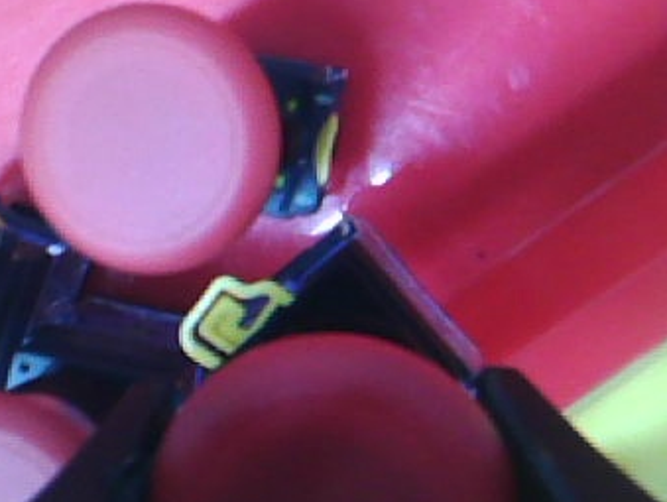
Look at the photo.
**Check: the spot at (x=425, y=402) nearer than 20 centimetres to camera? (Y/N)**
Y

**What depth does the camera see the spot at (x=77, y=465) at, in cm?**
9.3 centimetres

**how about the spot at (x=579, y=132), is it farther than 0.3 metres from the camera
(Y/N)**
N

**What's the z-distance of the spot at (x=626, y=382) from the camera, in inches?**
8.3 inches

